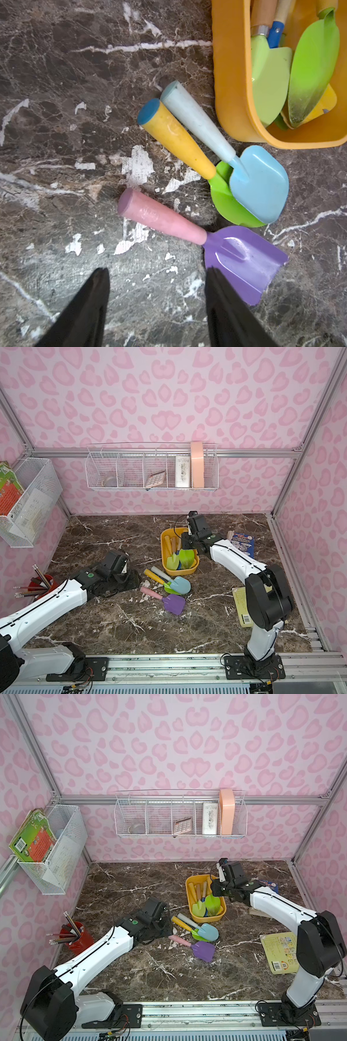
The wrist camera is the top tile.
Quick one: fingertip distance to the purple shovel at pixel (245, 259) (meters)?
About 0.180 meters straight-line.

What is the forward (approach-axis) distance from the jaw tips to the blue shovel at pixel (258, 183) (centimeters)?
Something like 15.0 centimeters.

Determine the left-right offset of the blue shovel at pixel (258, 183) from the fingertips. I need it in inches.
About 4.8 inches right, I think.

